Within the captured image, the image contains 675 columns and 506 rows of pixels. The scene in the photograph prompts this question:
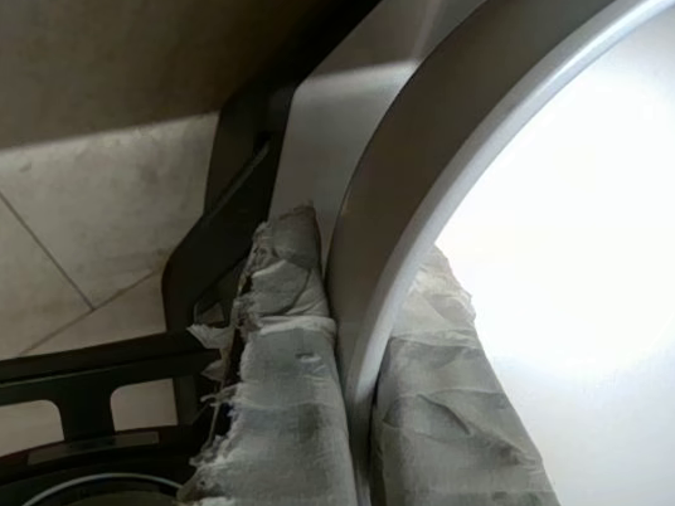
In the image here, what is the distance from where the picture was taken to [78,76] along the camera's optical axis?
63.7cm

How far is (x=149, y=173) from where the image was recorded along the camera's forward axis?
68.6cm

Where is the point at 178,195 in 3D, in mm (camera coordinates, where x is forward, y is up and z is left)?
(702, 50, 141)

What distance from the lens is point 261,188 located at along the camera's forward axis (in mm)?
476

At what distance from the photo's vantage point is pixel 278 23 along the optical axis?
0.666 meters

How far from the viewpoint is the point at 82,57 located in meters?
0.632

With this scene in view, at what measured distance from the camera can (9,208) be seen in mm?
664

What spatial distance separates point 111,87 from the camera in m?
0.649

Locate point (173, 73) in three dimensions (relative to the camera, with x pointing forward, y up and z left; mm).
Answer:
(658, 145, 136)

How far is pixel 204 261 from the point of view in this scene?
486mm

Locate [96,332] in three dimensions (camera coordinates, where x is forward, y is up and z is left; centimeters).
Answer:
(73.4, -7.4, 22.5)

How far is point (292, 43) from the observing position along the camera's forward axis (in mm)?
477
